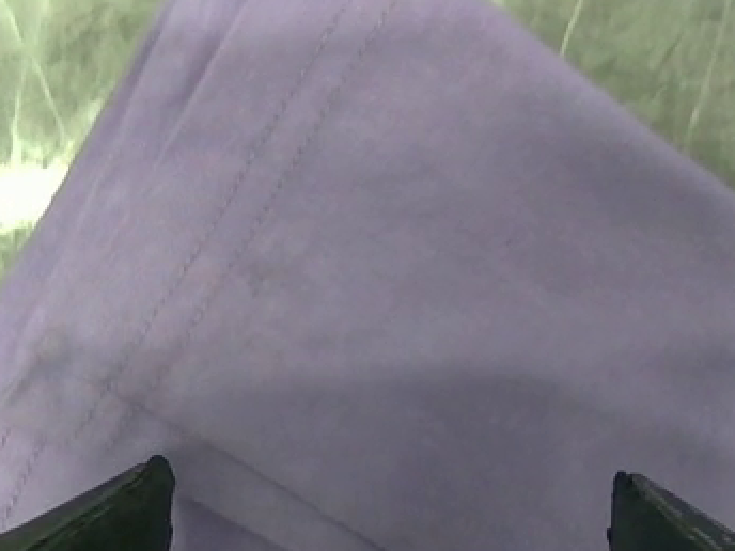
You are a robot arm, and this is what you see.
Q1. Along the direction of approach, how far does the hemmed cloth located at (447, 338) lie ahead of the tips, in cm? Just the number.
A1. 2.9

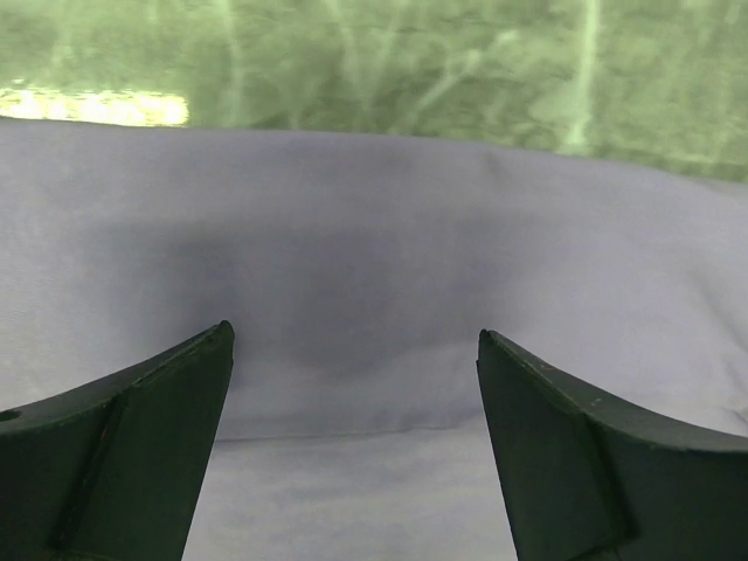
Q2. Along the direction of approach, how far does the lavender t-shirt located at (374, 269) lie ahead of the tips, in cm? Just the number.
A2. 2.8

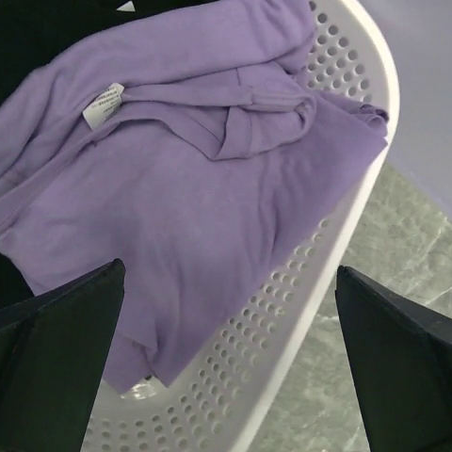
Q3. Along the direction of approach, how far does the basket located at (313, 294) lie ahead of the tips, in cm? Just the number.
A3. 3.7

